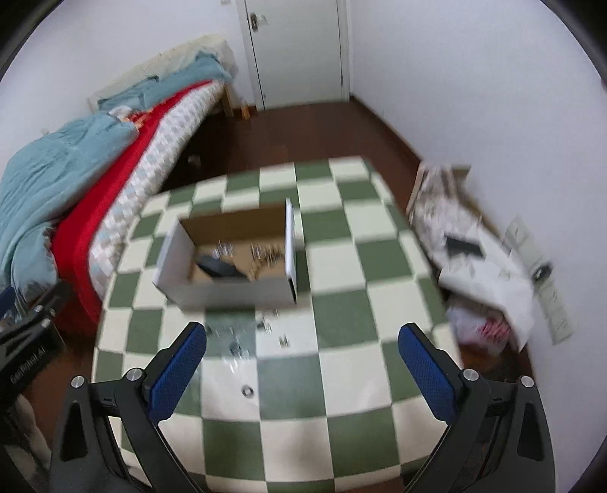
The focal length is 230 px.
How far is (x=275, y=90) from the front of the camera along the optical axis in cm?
182.4

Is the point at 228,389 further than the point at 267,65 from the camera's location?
No

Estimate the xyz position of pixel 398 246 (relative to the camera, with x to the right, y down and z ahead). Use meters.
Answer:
(0.152, -0.018, 0.346)

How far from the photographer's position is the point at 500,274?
0.51 m

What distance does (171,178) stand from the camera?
1.38 m

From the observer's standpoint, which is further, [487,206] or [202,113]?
[202,113]

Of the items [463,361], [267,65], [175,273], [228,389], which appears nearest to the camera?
[228,389]

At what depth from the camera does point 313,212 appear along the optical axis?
402mm

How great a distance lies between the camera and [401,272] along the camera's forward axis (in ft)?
1.05

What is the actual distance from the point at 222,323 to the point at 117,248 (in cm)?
36.7

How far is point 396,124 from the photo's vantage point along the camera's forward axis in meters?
1.29

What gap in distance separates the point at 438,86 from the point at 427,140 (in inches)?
12.94

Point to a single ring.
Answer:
(247, 390)

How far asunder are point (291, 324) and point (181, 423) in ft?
0.67

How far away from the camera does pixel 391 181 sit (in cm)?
115.4

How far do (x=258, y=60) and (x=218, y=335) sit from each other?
2.28m

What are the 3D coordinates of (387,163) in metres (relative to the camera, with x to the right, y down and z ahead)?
(0.513, -0.563, 1.252)

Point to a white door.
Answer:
(299, 50)

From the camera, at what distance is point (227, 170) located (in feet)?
4.38
